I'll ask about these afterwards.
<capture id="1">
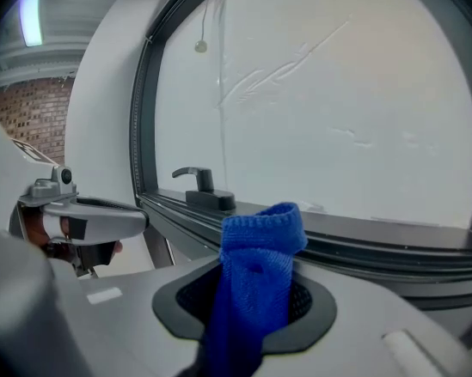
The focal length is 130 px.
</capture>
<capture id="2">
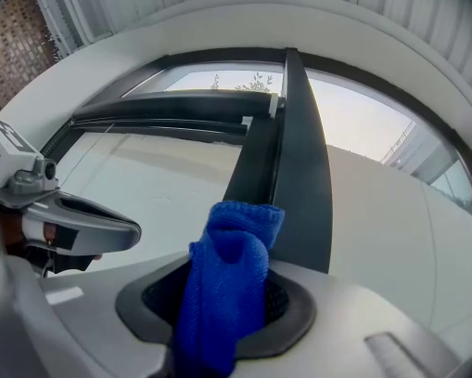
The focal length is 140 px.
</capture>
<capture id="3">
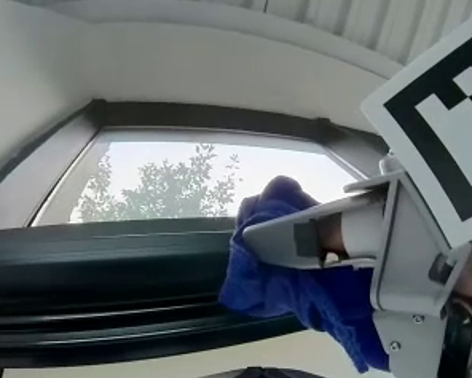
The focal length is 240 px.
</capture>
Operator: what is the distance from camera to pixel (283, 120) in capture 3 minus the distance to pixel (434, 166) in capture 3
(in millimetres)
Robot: About 999 millimeters further away.
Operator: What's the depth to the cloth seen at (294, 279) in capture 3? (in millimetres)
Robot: It's 139 millimeters away.
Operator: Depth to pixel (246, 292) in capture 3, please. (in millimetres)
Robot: It's 153 millimeters away.
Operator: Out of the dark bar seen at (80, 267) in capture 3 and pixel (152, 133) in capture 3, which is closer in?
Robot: The dark bar seen at (80, 267) in capture 3 is nearer the lens.
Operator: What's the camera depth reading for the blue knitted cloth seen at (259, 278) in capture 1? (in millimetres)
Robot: Maybe 68 millimeters.
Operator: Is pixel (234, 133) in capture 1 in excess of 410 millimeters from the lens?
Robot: no
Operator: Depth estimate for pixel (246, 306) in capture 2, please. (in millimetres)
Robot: About 70 millimeters.
